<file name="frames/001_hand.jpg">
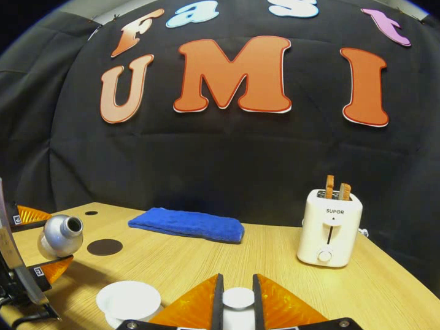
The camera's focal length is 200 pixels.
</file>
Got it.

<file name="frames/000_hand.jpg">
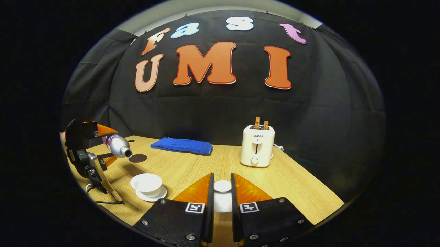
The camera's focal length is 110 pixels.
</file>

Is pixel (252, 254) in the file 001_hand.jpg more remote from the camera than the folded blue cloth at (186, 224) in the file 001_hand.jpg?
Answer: No
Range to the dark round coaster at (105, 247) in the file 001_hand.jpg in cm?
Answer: 42.0 centimeters
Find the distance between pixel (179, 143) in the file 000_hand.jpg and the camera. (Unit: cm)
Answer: 64.2 centimeters
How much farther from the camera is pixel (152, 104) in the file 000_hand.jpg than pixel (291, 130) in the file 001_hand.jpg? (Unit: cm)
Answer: 13.0 centimeters
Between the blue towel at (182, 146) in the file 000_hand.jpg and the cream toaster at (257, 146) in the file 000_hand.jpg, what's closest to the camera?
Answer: The cream toaster
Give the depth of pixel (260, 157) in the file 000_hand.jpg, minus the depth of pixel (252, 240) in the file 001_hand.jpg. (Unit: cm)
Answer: -14.0 centimeters
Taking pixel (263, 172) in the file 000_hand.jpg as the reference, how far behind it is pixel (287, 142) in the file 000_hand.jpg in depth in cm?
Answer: 21.7 centimeters
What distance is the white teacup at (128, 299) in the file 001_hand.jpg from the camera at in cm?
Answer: 16.7 centimeters
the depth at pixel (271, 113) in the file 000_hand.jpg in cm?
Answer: 55.3 centimeters
